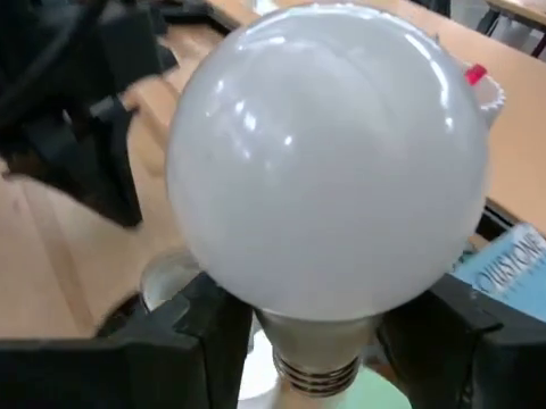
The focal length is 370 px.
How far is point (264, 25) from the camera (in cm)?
6.4
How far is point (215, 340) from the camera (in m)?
0.065
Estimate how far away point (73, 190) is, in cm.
20.7
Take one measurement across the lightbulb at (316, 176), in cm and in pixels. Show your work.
Actual size: about 5.8 cm
Opposite edges: (223, 286), (434, 39)
Size in the image = sqrt((434 - 223)^2 + (286 - 39)^2) = 325 px
